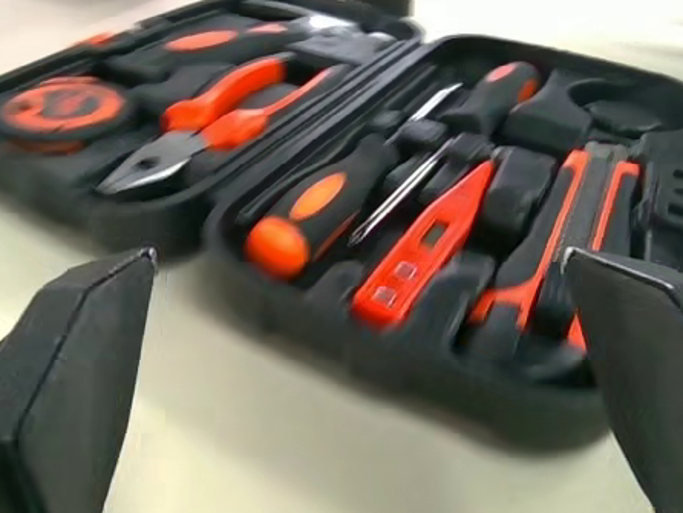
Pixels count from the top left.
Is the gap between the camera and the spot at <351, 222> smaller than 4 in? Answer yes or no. no
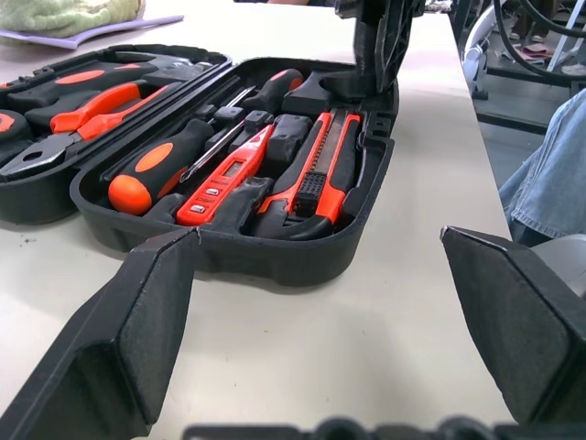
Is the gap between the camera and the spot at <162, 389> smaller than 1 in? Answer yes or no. no
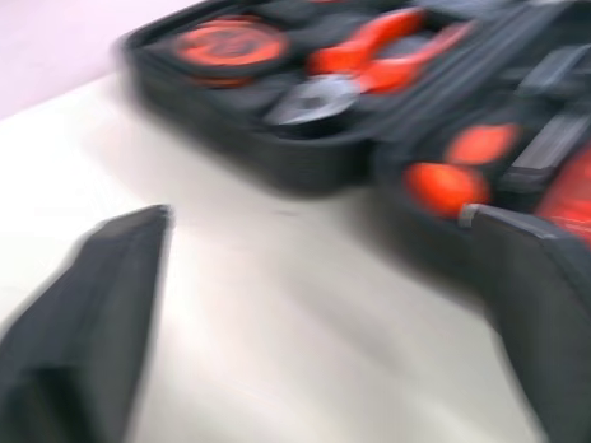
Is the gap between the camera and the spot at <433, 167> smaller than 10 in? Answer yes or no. yes
